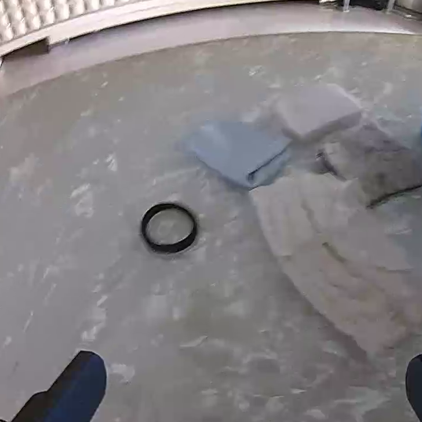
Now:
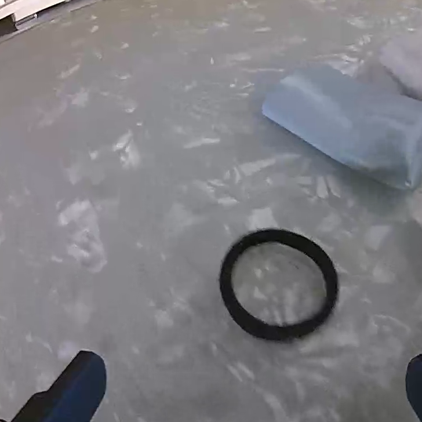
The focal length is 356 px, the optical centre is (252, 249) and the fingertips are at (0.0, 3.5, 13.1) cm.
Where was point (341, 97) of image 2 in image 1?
[234, 136]
